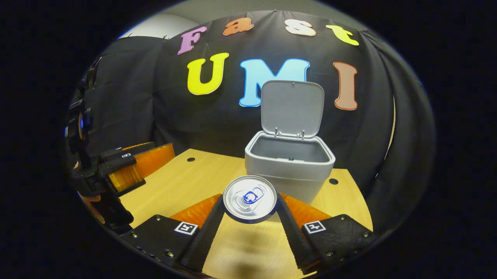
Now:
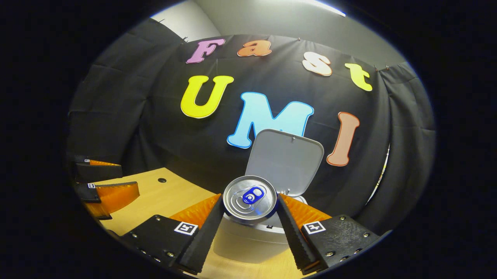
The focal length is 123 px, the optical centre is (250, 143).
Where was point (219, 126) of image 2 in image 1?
[228, 94]
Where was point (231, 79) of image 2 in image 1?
[226, 54]
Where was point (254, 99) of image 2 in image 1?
[253, 65]
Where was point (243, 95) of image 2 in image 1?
[242, 64]
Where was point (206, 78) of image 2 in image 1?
[203, 60]
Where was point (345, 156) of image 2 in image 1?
[352, 101]
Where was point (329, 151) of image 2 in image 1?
[335, 96]
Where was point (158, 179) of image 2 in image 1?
[187, 160]
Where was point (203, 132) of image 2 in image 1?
[216, 104]
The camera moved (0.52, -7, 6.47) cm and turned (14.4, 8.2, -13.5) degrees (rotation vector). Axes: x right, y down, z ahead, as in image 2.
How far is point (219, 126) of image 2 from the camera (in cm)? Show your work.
Match in image 1: (228, 94)
Lens distortion: too large to triangulate
Estimated depth ≈ 58.8 cm
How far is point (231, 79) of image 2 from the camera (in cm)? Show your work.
Match in image 1: (226, 54)
Lens distortion: too large to triangulate
Estimated depth ≈ 57.6 cm
